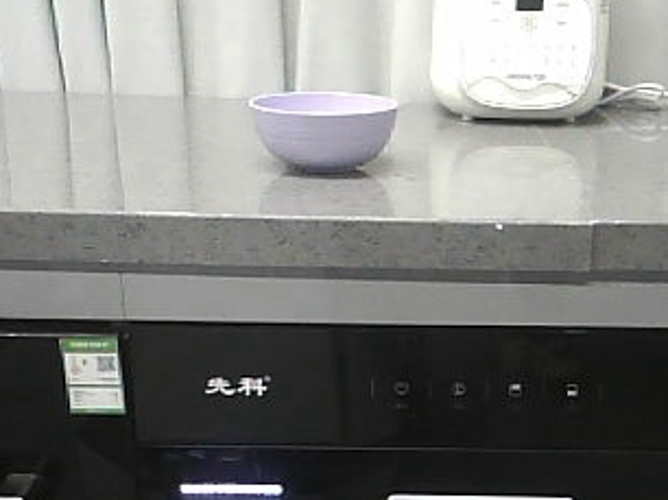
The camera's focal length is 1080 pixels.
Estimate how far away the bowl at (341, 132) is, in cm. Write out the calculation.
Actual span: about 11.7 cm
Endpoints: (258, 132), (391, 132)
Span in the image = 391 - 258 = 133 px
Depth = focal length * actual span / span in the image = 1080 * 11.7 / 133 = 95.0 cm
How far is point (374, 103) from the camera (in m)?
1.02
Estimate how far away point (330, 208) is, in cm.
85.4
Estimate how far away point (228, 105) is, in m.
1.33
